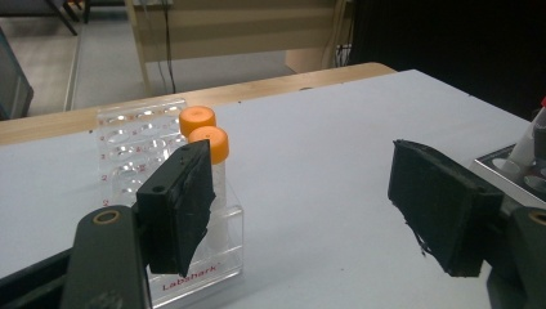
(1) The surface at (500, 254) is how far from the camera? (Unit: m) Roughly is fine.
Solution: 0.06m
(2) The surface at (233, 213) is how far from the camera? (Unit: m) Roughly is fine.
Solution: 0.17m
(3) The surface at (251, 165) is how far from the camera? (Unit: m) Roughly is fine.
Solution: 0.31m
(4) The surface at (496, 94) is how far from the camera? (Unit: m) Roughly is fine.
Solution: 0.97m
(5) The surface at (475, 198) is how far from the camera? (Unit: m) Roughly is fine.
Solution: 0.07m
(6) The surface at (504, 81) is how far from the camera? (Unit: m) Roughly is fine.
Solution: 0.94m
